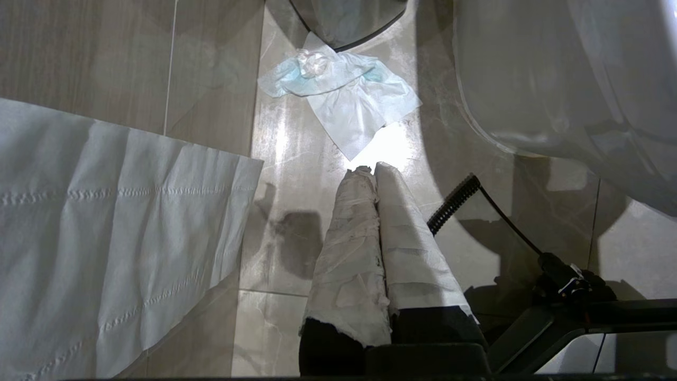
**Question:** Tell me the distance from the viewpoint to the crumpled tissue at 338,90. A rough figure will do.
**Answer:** Around 57 cm

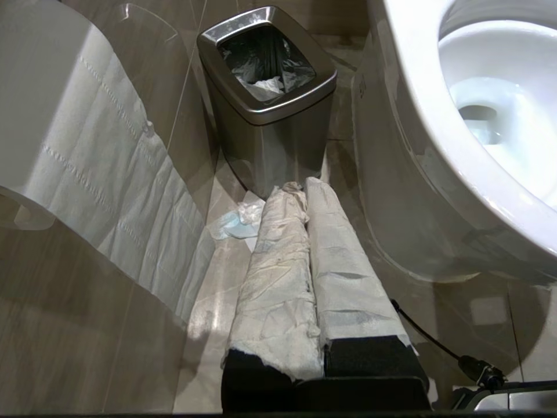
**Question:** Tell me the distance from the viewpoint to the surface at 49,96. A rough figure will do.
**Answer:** Around 17 cm

